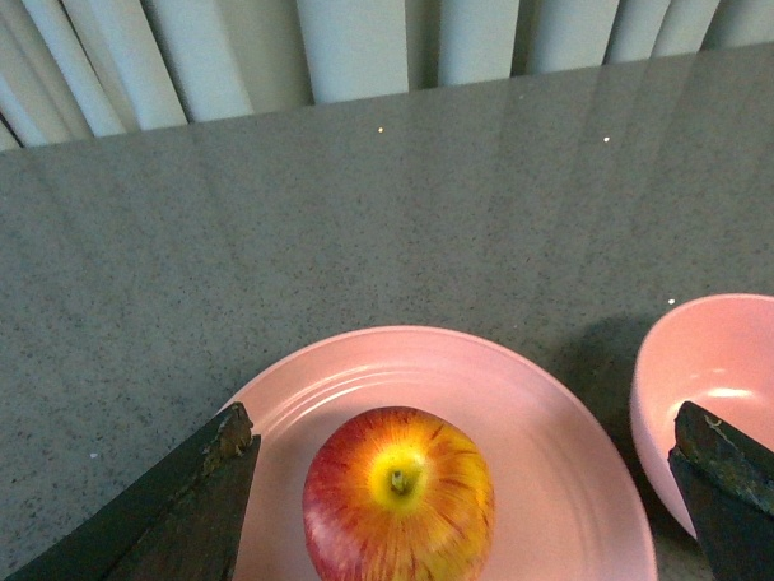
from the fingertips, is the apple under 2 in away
no
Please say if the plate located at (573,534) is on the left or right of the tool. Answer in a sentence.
Measured against the claw, the plate located at (573,534) lies right.
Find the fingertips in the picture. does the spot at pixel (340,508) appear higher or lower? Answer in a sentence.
The spot at pixel (340,508) is lower in the picture.
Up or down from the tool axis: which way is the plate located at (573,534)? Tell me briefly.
Move the gripper down.
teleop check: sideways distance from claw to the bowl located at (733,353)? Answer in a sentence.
The side offset from the fingertips to the bowl located at (733,353) works out to 6.3 in right.
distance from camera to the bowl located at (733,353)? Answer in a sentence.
The camera depth at the bowl located at (733,353) is 10.2 in.
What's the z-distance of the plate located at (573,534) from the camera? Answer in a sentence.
The distance between the lens and the plate located at (573,534) is 8.5 in.
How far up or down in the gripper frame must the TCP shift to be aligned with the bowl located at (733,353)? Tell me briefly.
It's 3.3 in down.
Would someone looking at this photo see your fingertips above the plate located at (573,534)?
Yes.
